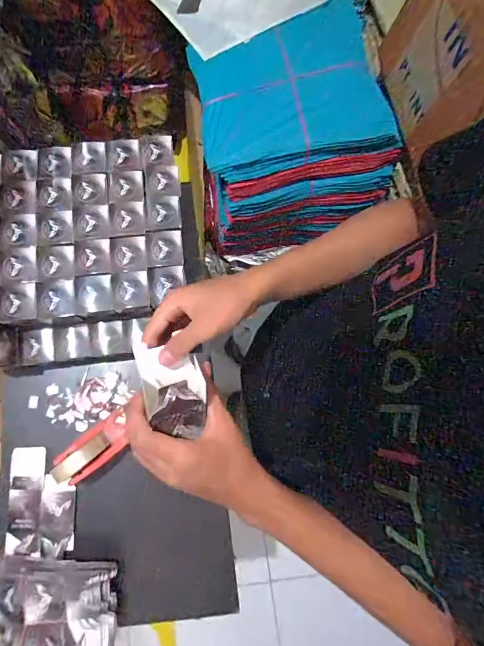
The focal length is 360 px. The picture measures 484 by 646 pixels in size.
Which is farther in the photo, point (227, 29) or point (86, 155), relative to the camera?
point (227, 29)

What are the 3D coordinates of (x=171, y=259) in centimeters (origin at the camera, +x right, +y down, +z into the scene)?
(-12.1, -10.6, 56.4)

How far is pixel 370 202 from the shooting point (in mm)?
891

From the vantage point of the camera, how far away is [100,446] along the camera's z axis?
0.565 meters

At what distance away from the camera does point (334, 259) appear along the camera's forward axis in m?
0.411

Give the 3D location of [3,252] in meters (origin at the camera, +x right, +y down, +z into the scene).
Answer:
(-0.389, -0.116, 0.513)

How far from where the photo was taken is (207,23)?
771 mm

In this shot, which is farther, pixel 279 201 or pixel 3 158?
pixel 279 201

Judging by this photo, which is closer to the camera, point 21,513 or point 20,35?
point 21,513

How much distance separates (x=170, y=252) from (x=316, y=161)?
0.387 metres

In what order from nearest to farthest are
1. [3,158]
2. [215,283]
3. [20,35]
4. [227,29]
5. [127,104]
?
[215,283]
[3,158]
[227,29]
[20,35]
[127,104]

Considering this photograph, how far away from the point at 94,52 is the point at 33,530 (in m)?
1.257

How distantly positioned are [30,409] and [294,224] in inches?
29.04

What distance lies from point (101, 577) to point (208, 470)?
376 mm

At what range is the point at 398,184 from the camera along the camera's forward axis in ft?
2.731

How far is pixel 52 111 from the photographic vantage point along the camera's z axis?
116.6 centimetres

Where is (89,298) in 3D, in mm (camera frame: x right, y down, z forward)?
(-248, -42, 536)

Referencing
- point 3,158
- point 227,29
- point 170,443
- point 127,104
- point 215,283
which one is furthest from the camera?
point 127,104

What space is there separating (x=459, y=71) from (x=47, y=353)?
80.0cm

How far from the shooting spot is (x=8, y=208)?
527 millimetres

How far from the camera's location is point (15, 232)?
522mm

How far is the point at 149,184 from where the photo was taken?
0.574 m

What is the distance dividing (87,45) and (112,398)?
1.056m
